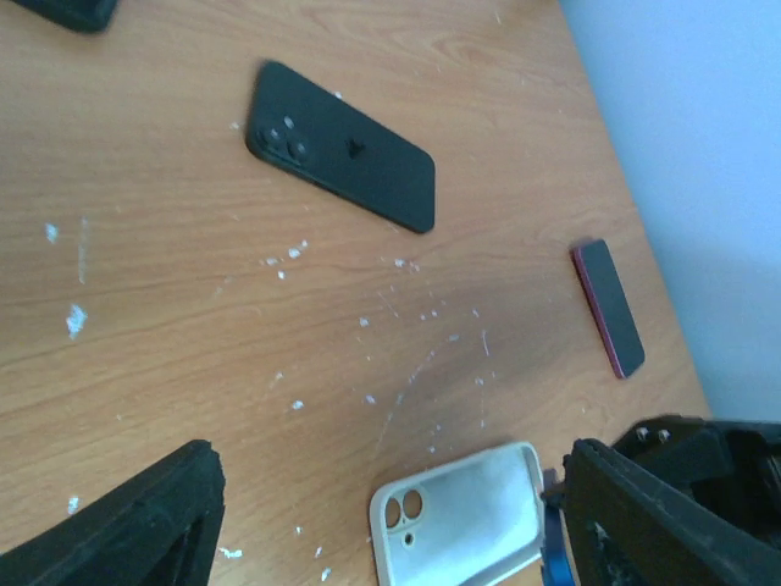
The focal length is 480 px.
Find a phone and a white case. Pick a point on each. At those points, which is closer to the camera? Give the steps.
Phone: at (598, 274), depth ≈ 50.8 cm
White case: at (476, 531), depth ≈ 30.8 cm
Depths: 30.8 < 50.8
Answer: white case
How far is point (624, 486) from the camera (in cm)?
7.2
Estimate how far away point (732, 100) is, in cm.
59.9
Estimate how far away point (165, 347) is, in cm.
21.4
